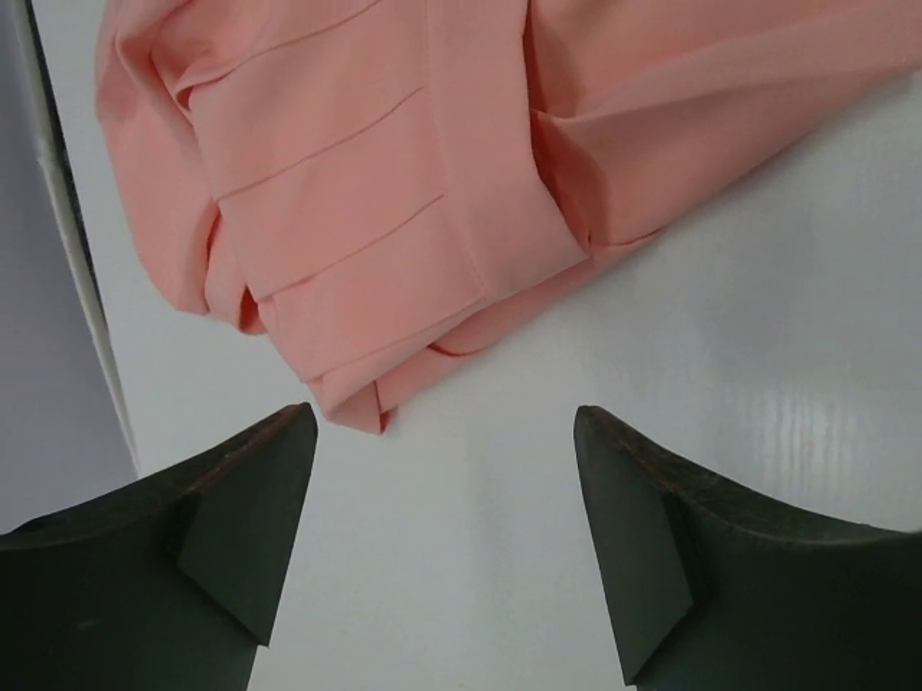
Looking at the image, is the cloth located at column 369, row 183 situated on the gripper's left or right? Left
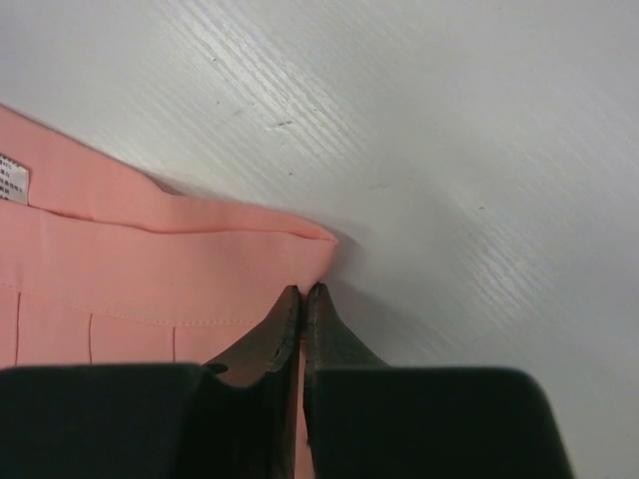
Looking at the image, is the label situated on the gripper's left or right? Left
